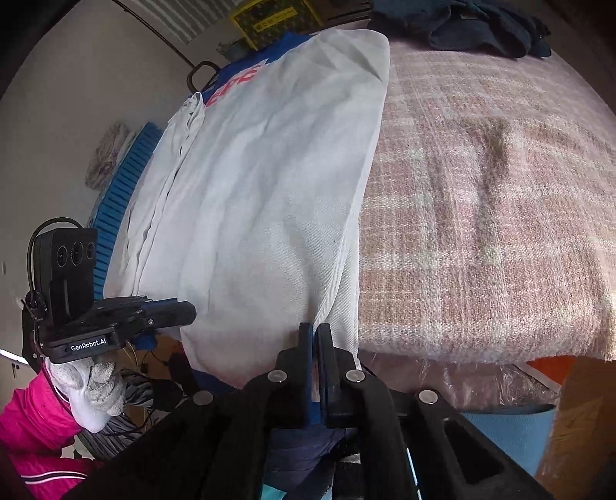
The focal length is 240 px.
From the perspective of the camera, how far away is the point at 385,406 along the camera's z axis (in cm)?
6.1

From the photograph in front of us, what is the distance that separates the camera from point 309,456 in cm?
34.3

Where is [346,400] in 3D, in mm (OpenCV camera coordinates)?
(12, 45, 70)

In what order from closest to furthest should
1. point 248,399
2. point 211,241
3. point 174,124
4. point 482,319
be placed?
point 248,399 → point 482,319 → point 211,241 → point 174,124

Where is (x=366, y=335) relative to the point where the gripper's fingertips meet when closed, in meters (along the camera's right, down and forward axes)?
(0.031, 0.003, 0.000)

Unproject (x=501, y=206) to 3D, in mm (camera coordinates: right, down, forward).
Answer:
(120, -38, 109)

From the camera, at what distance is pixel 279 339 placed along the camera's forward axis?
0.14m

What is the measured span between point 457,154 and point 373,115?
0.07 m

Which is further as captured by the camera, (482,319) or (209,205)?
(209,205)

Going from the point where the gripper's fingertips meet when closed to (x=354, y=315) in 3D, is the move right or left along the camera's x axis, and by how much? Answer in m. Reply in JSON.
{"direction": "right", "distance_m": 0.024}

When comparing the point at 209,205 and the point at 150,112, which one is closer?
the point at 209,205

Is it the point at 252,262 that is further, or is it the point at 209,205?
the point at 209,205

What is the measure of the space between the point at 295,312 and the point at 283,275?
0.03m

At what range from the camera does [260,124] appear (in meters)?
0.23

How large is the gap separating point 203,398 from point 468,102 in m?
0.27

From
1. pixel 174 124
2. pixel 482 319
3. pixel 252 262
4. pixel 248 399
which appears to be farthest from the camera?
pixel 174 124

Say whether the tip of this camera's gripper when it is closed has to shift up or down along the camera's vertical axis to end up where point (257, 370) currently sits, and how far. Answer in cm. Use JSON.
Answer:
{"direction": "down", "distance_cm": 3.3}

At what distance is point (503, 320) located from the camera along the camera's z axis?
9.4 centimetres

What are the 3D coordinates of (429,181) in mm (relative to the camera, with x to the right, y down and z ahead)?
(80, -58, 138)

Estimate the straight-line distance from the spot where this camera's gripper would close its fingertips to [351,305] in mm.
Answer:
27

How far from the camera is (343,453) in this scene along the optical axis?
0.33 m

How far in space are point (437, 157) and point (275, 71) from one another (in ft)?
1.04

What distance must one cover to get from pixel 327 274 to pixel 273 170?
4.31 inches

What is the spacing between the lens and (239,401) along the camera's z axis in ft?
0.21

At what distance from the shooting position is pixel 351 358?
0.09m

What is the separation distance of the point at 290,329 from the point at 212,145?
28.4 cm

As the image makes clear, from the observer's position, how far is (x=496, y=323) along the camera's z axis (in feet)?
0.31
